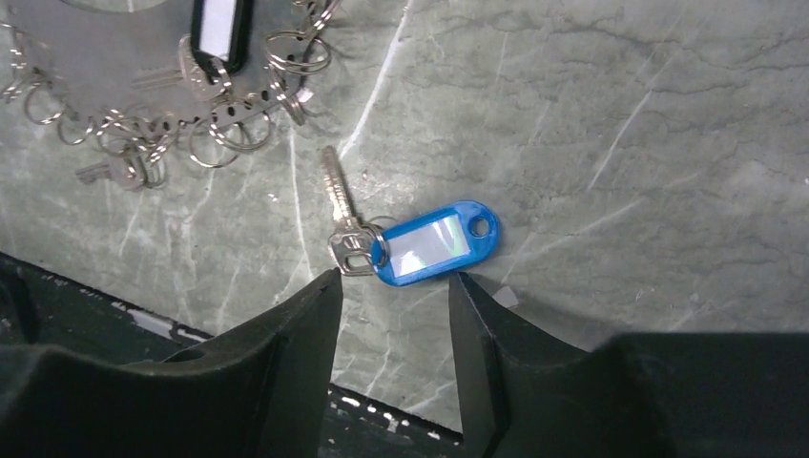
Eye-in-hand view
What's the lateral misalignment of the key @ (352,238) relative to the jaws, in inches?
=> left 0.7in
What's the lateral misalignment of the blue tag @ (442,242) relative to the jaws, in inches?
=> right 0.6in
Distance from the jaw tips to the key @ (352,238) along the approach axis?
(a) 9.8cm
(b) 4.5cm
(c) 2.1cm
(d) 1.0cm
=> (c)
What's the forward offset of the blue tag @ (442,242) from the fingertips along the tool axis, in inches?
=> 0.3in
